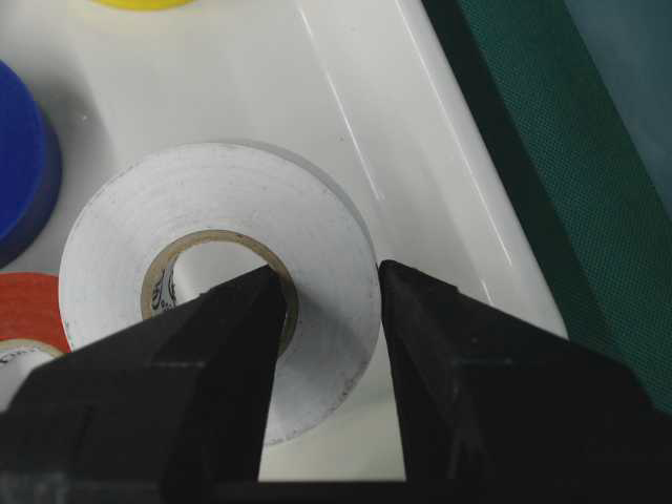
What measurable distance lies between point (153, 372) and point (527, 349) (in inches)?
1.98

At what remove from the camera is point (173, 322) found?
109 mm

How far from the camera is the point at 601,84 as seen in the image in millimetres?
258

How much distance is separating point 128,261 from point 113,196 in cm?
1.4

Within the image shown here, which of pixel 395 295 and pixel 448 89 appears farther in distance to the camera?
pixel 448 89

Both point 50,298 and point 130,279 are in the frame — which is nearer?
point 130,279

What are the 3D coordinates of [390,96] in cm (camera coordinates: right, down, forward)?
(1.9, -5.5, 22.7)

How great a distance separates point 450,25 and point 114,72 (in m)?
0.12

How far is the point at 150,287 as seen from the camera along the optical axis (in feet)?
0.49

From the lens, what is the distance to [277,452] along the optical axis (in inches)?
8.34

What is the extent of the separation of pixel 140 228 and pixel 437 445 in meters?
0.08

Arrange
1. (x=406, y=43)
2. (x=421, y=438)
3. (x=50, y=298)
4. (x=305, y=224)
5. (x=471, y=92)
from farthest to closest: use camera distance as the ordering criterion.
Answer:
(x=471, y=92) > (x=406, y=43) > (x=50, y=298) > (x=305, y=224) > (x=421, y=438)

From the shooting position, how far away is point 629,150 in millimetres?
253

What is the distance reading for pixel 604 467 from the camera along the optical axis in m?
0.08

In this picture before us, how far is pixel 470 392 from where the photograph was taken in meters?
0.08

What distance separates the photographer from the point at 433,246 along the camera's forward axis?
0.22 m

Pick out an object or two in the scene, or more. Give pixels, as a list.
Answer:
- white roll [219, 277]

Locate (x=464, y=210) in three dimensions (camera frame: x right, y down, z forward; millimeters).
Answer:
(41, -16, 212)
